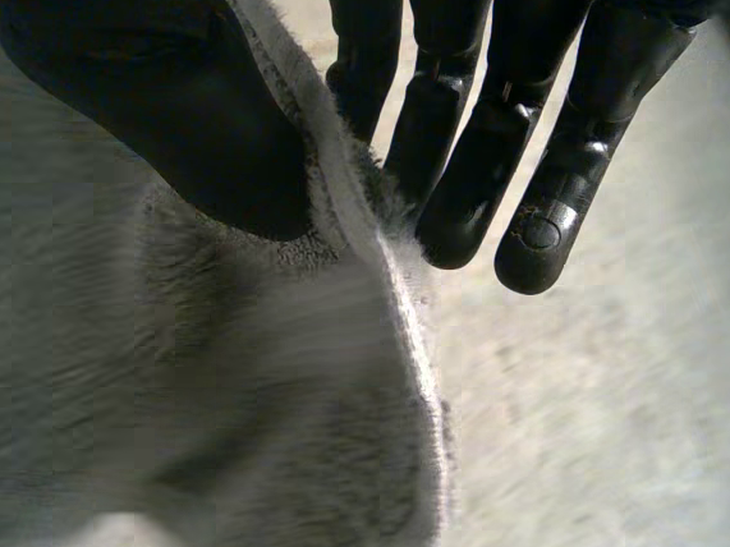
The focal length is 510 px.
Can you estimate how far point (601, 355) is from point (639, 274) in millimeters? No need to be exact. Approx. 167 millimetres.
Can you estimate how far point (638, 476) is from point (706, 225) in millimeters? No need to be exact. Approx. 473 millimetres.
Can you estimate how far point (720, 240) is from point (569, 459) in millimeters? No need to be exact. Approx. 524 millimetres.
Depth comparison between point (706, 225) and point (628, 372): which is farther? Point (706, 225).
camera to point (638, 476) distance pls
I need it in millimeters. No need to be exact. Approx. 700 millimetres.
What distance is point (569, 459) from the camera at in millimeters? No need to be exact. Approx. 669 millimetres.
